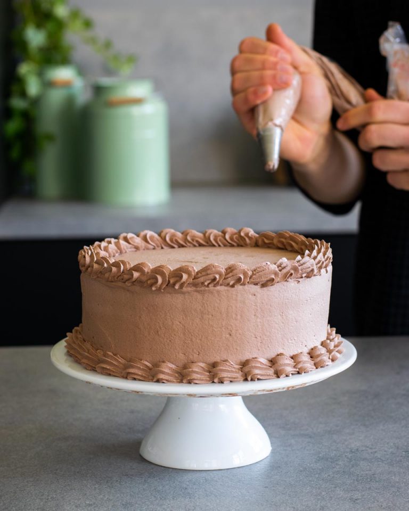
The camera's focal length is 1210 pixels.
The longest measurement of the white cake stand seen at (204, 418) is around 25.3 centimeters.
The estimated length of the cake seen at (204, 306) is 20.7 centimeters.
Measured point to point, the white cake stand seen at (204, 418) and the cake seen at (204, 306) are 11.0 centimeters apart.
